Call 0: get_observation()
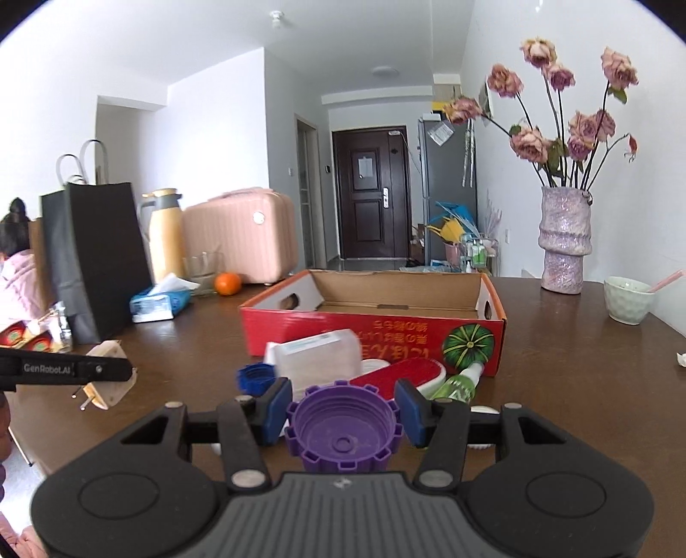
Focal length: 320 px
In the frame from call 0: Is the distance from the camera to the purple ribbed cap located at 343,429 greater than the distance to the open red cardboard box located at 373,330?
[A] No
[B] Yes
A
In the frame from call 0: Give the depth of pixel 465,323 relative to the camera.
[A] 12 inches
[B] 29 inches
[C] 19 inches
A
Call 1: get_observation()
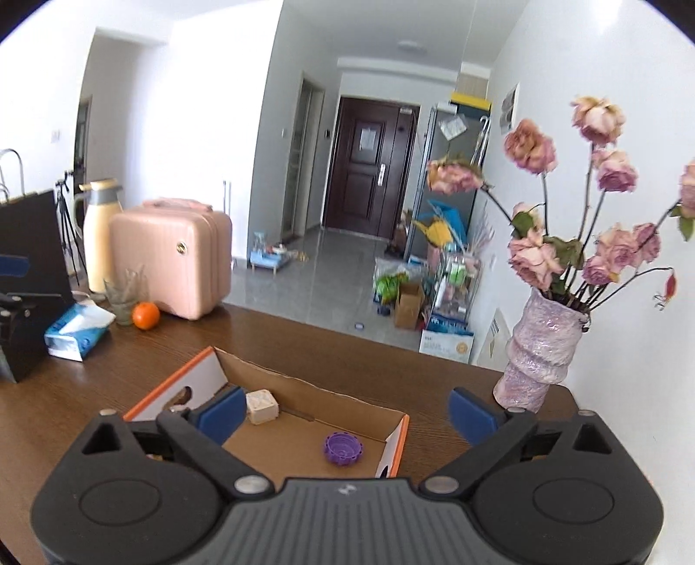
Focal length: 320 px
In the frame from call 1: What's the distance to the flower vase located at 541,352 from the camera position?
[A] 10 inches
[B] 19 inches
B
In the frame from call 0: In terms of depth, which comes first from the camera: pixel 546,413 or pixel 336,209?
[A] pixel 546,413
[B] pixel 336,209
A
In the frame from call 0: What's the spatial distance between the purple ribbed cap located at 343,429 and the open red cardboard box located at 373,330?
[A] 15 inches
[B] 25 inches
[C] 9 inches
C
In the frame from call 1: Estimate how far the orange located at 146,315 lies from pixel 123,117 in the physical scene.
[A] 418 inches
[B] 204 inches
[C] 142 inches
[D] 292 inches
C
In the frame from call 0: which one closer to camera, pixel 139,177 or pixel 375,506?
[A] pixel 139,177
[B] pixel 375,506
B
